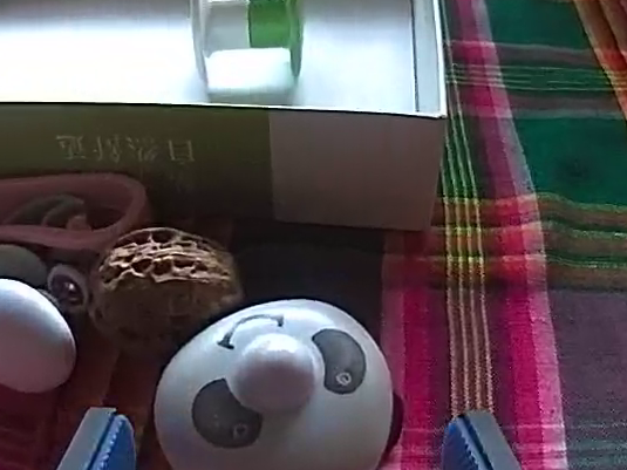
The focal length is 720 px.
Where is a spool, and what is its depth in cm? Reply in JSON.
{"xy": [251, 31], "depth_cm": 21.1}
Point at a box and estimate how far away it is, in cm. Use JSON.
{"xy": [68, 68], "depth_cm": 22.5}
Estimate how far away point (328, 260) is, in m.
0.168
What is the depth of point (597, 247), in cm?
16.8
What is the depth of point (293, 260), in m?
0.168
